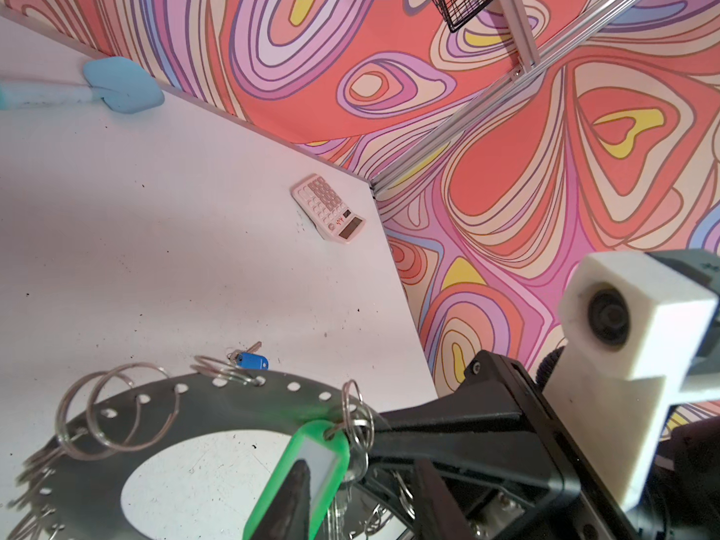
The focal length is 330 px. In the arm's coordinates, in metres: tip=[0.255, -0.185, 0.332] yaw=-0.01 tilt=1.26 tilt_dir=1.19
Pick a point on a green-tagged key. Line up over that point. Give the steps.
Green-tagged key: at (325, 452)
Spot straight below the gripper: (61, 528)
Error right in the image: about 0.005 m
Error up in the image: about 0.011 m
Image right, in the arm's axes = (cos(yaw), sin(yaw)) = (cos(-0.01), sin(-0.01)) = (1.000, -0.010)
Image up, in the arm's axes = (-sin(yaw), cos(yaw)) = (0.010, 1.000)
Move = error right * image right + error up * image up = 0.005 * (1.000, -0.010) + 0.011 * (0.010, 1.000) = (0.005, 0.011) m
Target = tip + move = (0.255, -0.185) + (0.005, 0.011) = (0.260, -0.174) m
Length of the move = sqrt(0.005^2 + 0.011^2) = 0.012 m
Already lined up (within 0.02 m)? 0.012 < 0.02, so yes
